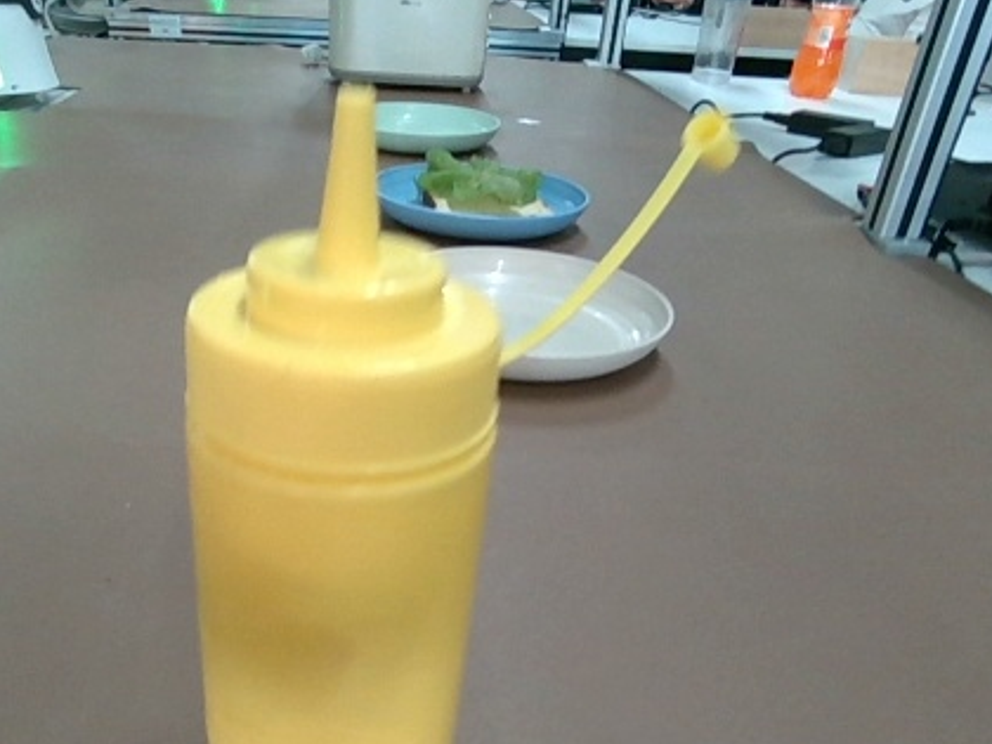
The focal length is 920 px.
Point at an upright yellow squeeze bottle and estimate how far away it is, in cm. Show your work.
Location: (338, 620)
Opposite edges: (194, 514), (483, 514)
Size in pixels = 483 − 194 = 289 px
True size ≈ 5.6 cm
Depth = focal length × true size ÷ size in pixels = 920 × 5.6 ÷ 289 = 17.8 cm
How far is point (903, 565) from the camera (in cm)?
39.4
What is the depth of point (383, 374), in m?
0.152
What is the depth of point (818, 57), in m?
1.681
